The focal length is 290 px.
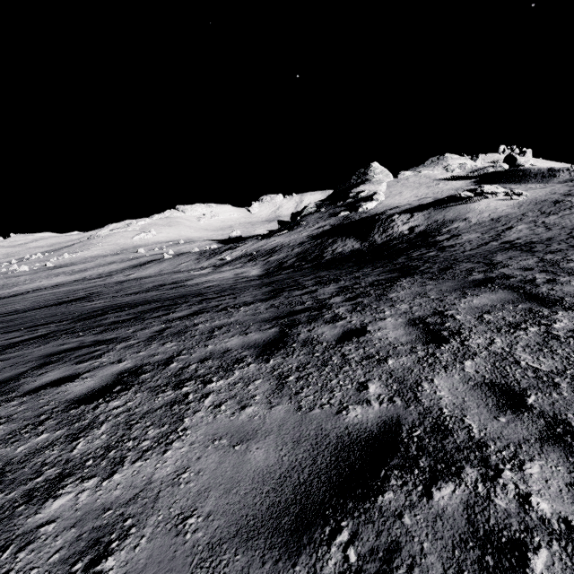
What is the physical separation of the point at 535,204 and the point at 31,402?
1218 inches

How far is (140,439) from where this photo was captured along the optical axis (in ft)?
7.91

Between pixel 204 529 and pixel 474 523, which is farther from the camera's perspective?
pixel 204 529

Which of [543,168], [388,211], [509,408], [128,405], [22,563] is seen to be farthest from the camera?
[543,168]

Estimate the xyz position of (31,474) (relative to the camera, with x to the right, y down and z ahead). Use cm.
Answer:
(-193, 142, 217)

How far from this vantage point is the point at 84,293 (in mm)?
25812

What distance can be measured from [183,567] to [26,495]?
4.65 ft

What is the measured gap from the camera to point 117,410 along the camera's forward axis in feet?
9.66

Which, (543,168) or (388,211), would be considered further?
(543,168)

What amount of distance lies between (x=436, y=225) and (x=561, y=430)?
26305 millimetres

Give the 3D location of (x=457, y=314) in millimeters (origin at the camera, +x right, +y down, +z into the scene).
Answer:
(2556, 409, 4293)

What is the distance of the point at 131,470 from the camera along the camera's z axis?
2.07 m

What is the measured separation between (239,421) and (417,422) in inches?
56.4

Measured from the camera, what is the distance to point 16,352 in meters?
5.92

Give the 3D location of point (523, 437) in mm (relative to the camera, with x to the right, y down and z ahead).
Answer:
(1539, 978, 1869)

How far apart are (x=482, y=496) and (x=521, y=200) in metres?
32.4

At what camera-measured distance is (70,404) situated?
3.22 m

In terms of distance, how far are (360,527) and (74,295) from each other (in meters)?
30.8

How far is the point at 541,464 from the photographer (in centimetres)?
166

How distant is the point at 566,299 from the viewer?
14.0 ft

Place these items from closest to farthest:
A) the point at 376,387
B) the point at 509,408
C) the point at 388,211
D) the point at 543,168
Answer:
the point at 509,408
the point at 376,387
the point at 388,211
the point at 543,168

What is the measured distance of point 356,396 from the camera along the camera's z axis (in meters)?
2.58
